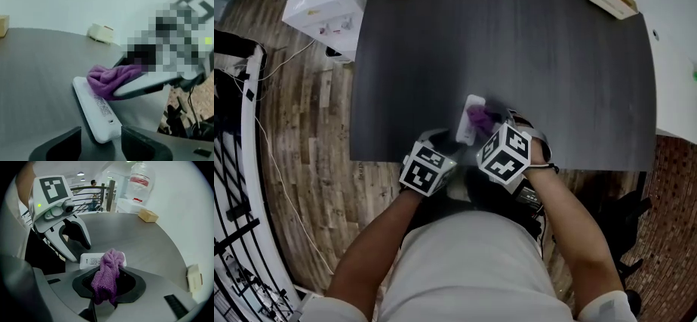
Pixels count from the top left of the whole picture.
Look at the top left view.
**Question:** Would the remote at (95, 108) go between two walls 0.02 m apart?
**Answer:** Nope.

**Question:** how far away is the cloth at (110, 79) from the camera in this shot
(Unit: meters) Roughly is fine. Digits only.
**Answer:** 0.13

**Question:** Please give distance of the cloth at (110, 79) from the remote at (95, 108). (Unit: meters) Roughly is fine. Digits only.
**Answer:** 0.05

